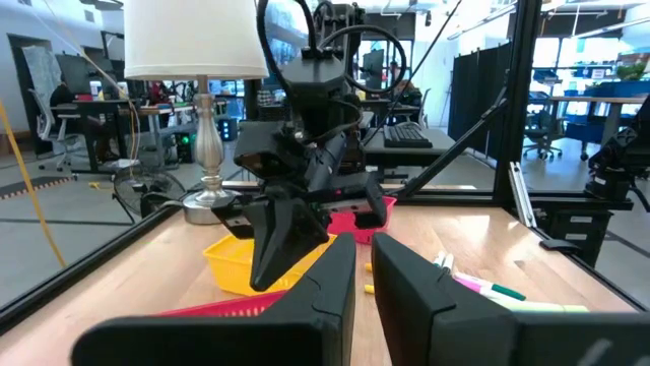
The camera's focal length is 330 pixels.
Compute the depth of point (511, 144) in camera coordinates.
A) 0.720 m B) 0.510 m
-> A
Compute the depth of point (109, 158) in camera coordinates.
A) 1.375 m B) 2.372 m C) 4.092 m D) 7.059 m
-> C
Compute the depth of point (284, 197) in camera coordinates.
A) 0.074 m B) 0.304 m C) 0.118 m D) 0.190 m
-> B
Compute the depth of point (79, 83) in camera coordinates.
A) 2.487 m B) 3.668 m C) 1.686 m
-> B
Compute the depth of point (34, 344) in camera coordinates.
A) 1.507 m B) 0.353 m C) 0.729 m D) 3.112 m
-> B
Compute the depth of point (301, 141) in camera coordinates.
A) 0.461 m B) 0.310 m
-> B
